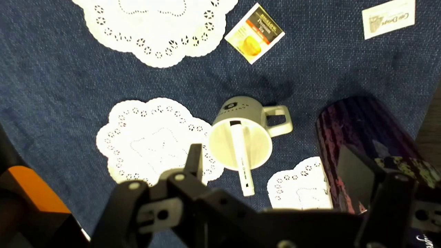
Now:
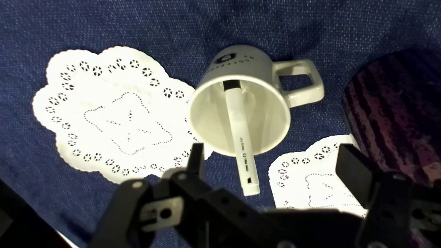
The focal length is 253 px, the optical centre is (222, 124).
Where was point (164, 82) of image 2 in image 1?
[189, 120]
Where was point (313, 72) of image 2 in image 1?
[286, 113]
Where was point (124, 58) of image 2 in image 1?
[163, 105]
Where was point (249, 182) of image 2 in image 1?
[247, 186]
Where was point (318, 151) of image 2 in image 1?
[303, 169]
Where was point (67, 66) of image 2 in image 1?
[124, 111]
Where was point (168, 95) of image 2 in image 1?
[191, 129]
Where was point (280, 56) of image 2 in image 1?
[268, 102]
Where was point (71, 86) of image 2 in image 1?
[124, 124]
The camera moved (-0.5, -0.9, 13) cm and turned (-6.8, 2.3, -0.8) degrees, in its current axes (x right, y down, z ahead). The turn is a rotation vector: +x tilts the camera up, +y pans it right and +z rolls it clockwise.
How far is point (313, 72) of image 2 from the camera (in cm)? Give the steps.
In image 1: (286, 113)
Lens distortion: small
With the camera's turn undone = (286, 113) rotated by (6.8, -2.3, 0.8) degrees = (276, 84)
Shift in x = 276 - 313 = -37 px
Pixels from centre = 276 - 222 = 54 px
Depth = (focal length * move right - pixels from centre * move ahead) / shift = (253 * (-0.5) - 54 * 13) / (-37) = (-126.5 - 702) / (-37) = -828.5 / (-37) = 22.4 cm
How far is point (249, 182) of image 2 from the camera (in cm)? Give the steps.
In image 1: (247, 186)
Lens distortion: small
With the camera's turn undone = (247, 186) rotated by (6.8, -2.3, 0.8) degrees = (236, 155)
Shift in y = 155 - 182 = -27 px
Pixels from centre = 155 - 124 = 31 px
Depth = (focal length * move down - pixels from centre * move ahead) / shift = (253 * (-0.9) - 31 * 13) / (-27) = (-227.7 - 403) / (-27) = -630.7 / (-27) = 23.4 cm
